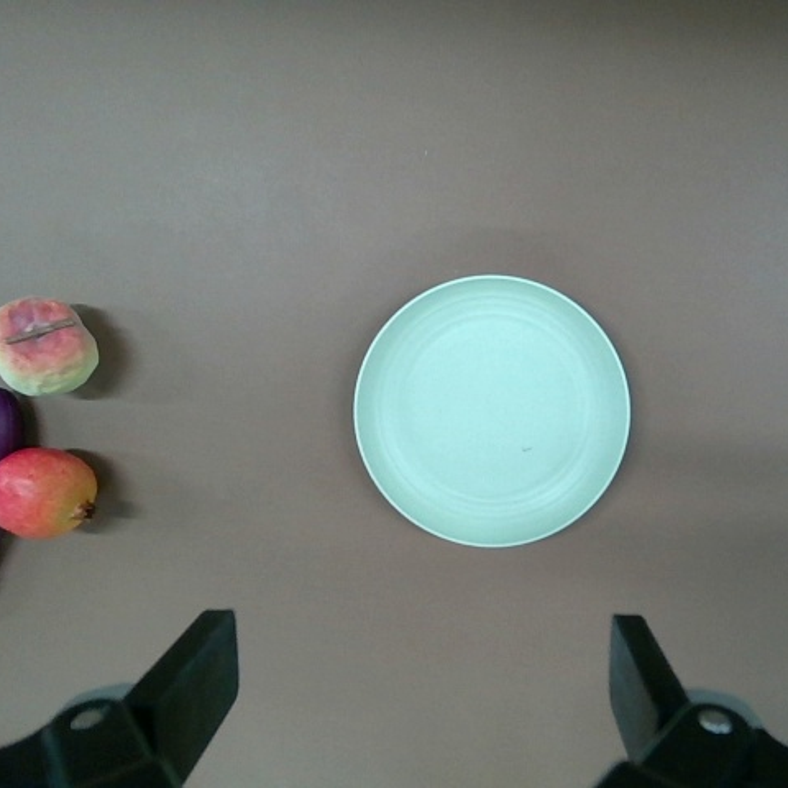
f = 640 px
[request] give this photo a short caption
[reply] a mint green plate on a plain brownish-grey surface, with a few fruit-like items at the left edge.
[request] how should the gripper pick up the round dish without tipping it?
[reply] grip it by the rim and keep it level as you lift.
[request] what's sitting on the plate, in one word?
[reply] nothing
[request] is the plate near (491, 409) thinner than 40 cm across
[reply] Yes.
